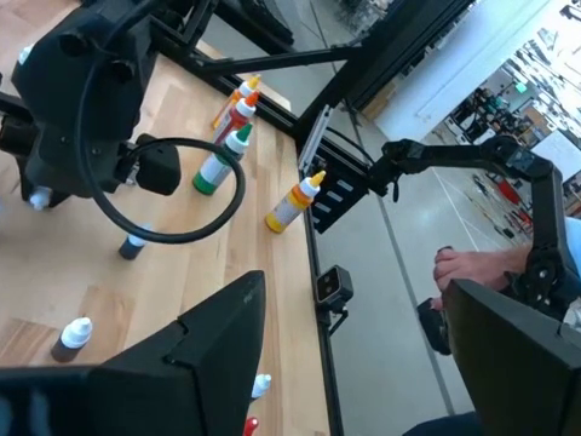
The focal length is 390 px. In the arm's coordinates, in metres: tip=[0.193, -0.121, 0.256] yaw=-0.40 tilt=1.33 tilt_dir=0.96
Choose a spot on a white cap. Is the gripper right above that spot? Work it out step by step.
White cap: at (75, 334)
Where the gripper would land: below the image
Error right in the image ≈ -0.047 m
Error up in the image ≈ 0.093 m
Image right, in the arm's axes = (cos(yaw), sin(yaw)) = (cos(-0.40), sin(-0.40)) = (0.921, -0.389)
Image up, in the arm's axes = (-sin(yaw), cos(yaw)) = (0.389, 0.921)
Move = error right × image right + error up × image up = -0.047 × (0.921, -0.389) + 0.093 × (0.389, 0.921) = (-0.007, 0.104) m
Goal = tip + move = (0.193, -0.121) + (-0.007, 0.104) = (0.186, -0.017) m
Distance to move = √((-0.007)² + 0.104²) = 0.104 m
Lined up (within 0.02 m)? 0.104 ≥ 0.02, so no
